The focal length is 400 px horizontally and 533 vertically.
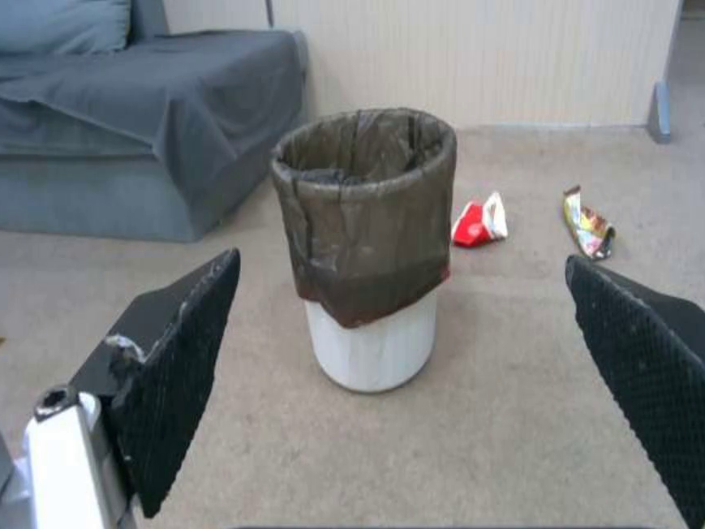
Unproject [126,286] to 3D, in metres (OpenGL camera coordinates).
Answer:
(-0.498, -0.037, -0.880)

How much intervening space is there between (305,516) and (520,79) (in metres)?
1.321

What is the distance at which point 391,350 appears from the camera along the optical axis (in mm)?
544

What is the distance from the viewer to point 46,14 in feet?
4.387

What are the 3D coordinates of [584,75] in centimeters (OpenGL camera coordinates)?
(78.2, 47.6, -131.5)

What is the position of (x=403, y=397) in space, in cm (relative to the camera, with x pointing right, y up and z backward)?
(7.5, -14.3, -56.7)

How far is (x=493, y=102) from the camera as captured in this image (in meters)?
1.422

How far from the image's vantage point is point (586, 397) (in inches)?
20.72

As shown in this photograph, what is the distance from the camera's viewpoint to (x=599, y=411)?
1.669 ft

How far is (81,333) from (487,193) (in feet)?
3.075

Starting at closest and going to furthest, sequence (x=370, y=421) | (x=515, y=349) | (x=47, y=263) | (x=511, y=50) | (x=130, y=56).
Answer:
(x=370, y=421), (x=515, y=349), (x=47, y=263), (x=130, y=56), (x=511, y=50)

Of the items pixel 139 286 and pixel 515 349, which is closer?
pixel 515 349

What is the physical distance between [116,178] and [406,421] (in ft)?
2.787

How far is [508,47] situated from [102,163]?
4.128ft

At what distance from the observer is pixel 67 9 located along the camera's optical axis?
1.336 m

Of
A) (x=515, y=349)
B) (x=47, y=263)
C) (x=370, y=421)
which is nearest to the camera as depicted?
(x=370, y=421)

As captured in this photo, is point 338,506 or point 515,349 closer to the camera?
point 338,506

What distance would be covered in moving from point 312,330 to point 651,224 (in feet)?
2.448

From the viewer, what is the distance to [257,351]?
67.7 centimetres

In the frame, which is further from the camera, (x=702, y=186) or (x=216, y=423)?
(x=702, y=186)

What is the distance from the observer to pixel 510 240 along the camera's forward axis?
841 mm

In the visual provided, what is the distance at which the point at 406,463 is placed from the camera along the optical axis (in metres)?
0.490

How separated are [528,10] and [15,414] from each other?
60.11 inches
